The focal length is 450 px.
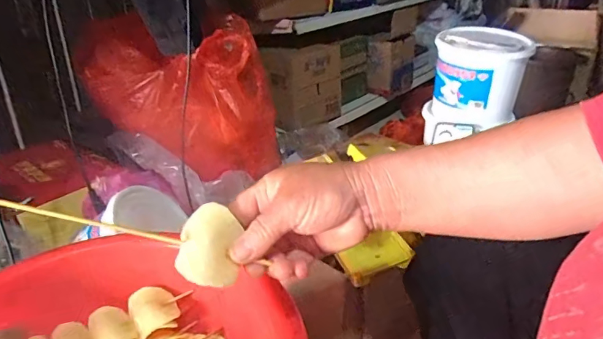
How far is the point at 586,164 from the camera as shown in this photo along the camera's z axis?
1.049 feet

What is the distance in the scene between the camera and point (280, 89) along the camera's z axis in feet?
4.439

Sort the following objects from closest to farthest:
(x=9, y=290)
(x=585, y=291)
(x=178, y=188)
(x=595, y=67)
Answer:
(x=585, y=291)
(x=9, y=290)
(x=178, y=188)
(x=595, y=67)

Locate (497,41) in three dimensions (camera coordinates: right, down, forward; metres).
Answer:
(0.396, -0.259, 0.913)

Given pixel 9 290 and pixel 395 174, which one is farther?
pixel 9 290

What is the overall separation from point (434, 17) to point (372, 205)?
1968 mm

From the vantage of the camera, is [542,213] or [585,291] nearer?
[585,291]

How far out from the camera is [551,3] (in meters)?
2.283

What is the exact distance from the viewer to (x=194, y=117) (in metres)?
0.936

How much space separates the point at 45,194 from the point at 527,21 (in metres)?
2.138

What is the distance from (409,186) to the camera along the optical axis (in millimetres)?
341

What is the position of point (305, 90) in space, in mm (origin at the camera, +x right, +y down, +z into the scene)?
(12, -243, 1391)

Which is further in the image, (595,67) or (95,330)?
(595,67)

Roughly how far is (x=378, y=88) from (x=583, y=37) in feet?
3.345

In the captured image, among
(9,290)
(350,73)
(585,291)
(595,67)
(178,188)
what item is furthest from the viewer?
(595,67)

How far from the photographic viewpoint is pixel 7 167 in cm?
90.4

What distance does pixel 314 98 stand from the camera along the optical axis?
1427 millimetres

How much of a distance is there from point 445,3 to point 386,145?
1.430m

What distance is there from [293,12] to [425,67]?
922 millimetres

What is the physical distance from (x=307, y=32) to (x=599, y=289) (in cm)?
125.1

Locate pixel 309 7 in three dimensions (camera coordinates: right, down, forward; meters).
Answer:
(0.025, -0.485, 1.350)

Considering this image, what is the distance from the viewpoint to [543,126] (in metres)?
0.347

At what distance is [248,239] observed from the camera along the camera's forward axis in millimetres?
334
